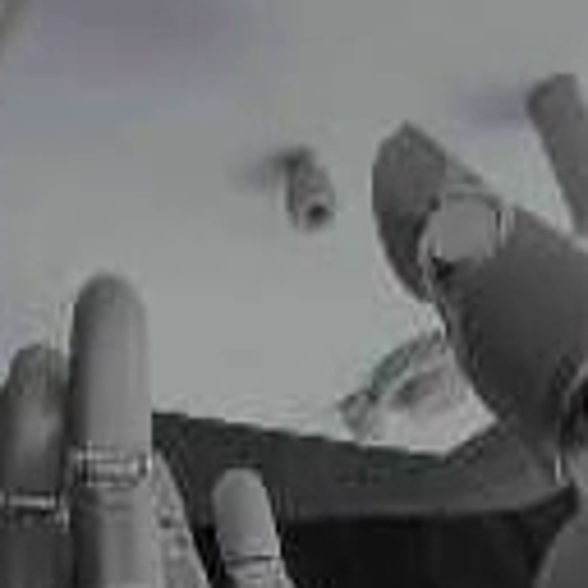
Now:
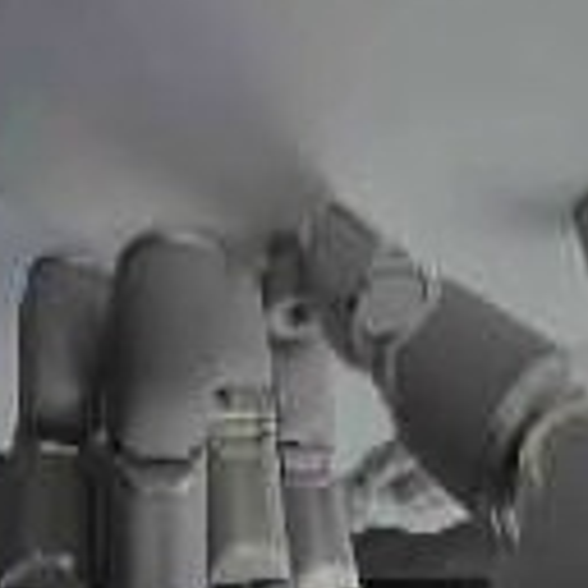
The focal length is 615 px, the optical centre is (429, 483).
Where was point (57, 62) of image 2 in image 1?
[132, 32]
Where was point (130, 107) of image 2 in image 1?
[185, 62]
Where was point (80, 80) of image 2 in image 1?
[148, 44]
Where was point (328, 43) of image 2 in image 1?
out of view
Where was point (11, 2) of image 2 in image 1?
out of view
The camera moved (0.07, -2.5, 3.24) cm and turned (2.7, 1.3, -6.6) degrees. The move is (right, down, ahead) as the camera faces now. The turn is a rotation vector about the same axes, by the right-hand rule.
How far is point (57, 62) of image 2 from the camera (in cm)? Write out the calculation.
Same point in image 1: (132, 32)
Lens distortion: too large to triangulate
Depth ≈ 7.2 cm
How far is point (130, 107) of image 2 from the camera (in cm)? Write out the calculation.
Same point in image 1: (185, 62)
Lens distortion: too large to triangulate
Depth ≈ 8.3 cm
